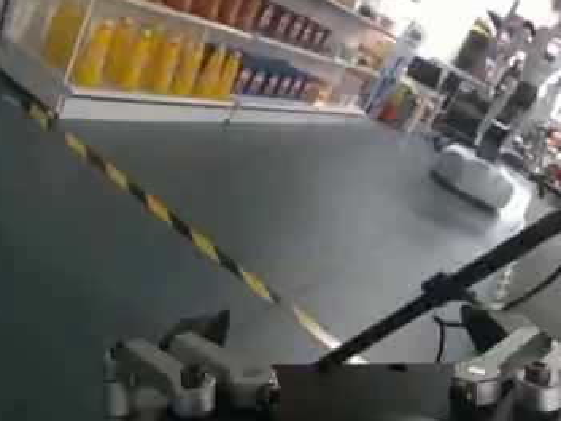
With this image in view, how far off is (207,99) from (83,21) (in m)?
0.853

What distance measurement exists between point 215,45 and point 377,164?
157.0cm

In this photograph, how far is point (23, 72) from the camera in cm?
191.4

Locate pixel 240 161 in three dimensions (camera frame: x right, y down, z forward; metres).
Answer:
(-0.167, -0.216, 2.308)

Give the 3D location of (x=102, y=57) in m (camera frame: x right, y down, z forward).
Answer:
(-0.631, -0.546, 1.916)

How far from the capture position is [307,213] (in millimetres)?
2113

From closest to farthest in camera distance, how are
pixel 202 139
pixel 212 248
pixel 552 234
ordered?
pixel 552 234 → pixel 212 248 → pixel 202 139

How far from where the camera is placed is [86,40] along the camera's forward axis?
1832 millimetres

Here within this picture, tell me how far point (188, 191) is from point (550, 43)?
279.5 cm

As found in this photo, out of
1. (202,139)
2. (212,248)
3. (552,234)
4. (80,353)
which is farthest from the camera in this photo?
(202,139)

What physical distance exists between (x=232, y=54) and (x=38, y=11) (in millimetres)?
892

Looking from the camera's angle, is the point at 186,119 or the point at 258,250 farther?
the point at 186,119

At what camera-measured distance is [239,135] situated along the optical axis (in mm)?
2657

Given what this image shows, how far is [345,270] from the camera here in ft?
5.903

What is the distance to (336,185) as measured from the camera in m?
2.677

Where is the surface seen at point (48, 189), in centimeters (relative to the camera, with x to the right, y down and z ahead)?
(-59.5, -5.5, 140.8)

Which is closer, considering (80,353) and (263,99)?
(80,353)

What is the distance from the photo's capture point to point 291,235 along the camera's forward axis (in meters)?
1.844

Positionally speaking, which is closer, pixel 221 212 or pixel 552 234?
pixel 552 234

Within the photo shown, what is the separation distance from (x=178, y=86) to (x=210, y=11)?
1.162 feet

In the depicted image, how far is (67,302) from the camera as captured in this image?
1.073 meters

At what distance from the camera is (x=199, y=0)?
2.150m

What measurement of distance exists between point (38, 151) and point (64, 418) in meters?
0.949
